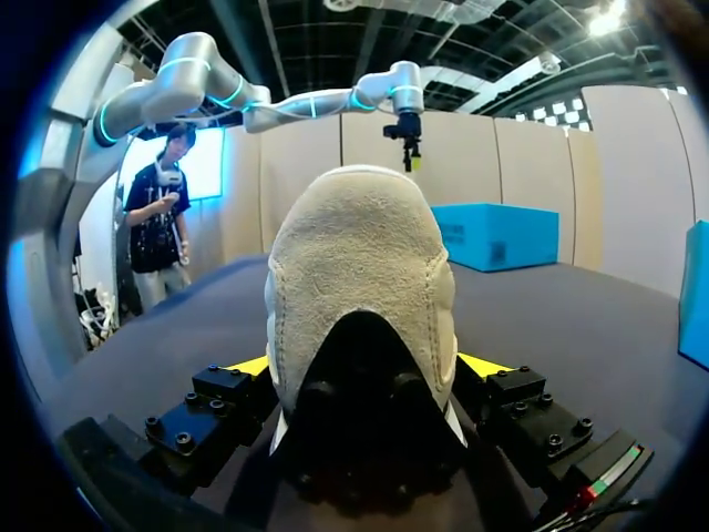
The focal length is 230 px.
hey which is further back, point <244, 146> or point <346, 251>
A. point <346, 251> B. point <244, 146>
B.
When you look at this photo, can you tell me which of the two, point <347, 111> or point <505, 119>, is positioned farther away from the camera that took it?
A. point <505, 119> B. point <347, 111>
A.
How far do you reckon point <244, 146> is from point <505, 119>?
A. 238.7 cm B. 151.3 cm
A.
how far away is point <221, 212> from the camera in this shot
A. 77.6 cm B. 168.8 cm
B.
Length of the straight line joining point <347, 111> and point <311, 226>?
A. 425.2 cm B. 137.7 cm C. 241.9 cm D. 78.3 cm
D.
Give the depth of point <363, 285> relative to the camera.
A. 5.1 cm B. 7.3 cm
B.
